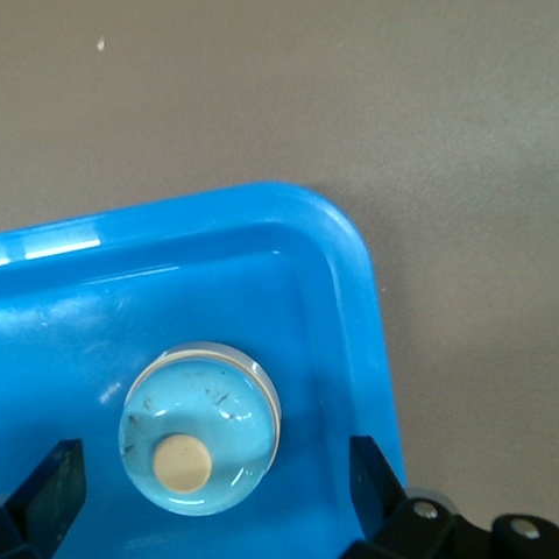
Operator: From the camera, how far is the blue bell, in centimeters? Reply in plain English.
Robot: The distance from the camera to the blue bell comes out to 15.3 cm.
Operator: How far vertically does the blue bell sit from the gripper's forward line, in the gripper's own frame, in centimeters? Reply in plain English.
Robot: The up/down move of the end effector in its own frame that lines it up with the blue bell is 1.1 cm up.
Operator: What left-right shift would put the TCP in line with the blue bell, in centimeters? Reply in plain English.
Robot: The side-to-side move that centers the gripper on the blue bell is 0.5 cm left.
